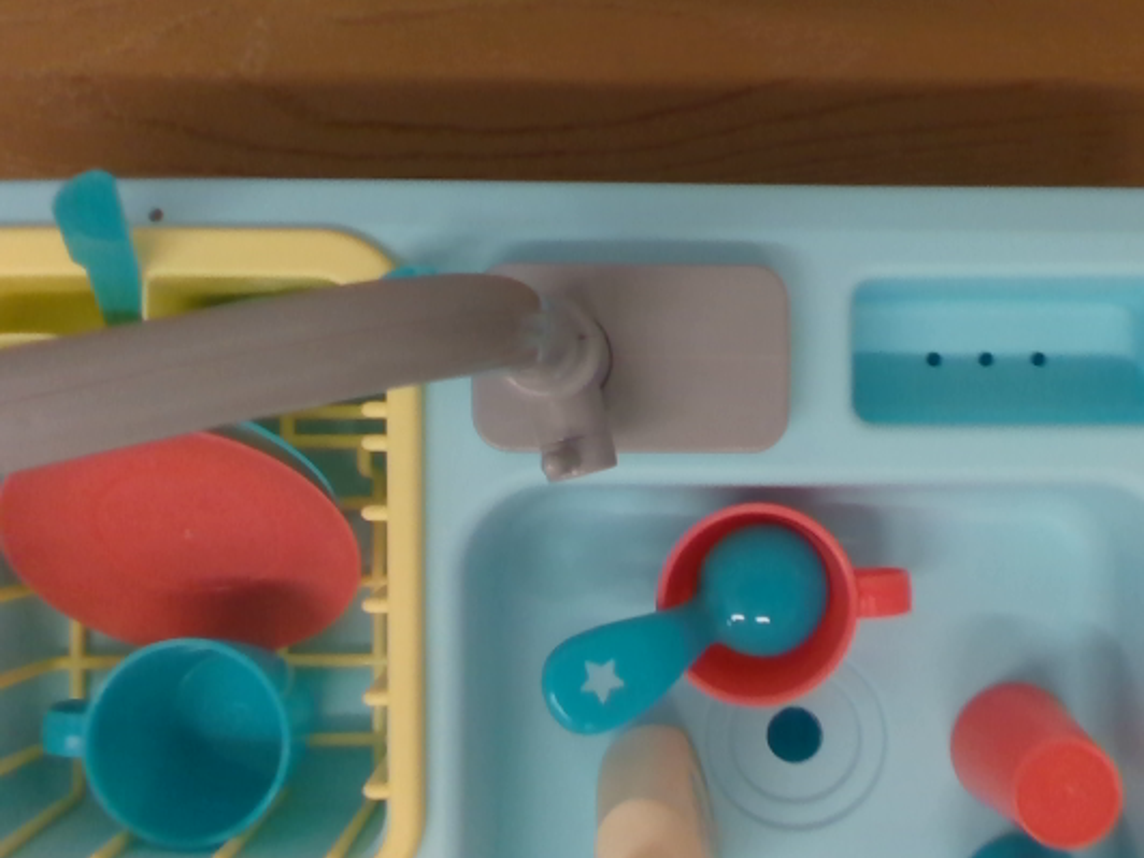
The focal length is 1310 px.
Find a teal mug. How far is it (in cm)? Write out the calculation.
Pixel: (183, 740)
Endpoints: (119, 667), (253, 824)
Apparent span = √((253 − 119)² + (824 − 667)²) = 206 px
True span ≈ 5.9 cm
Distance = focal length × true span / apparent span = 1310 × 5.9 / 206 = 37.5 cm
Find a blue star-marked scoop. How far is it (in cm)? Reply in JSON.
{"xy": [644, 661], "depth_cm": 36.7}
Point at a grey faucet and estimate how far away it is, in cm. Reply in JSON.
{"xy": [259, 362], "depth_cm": 19.4}
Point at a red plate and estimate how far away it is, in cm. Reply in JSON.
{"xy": [170, 536], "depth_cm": 38.8}
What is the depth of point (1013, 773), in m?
0.373
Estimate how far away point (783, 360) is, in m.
0.345
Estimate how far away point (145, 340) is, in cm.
18.8
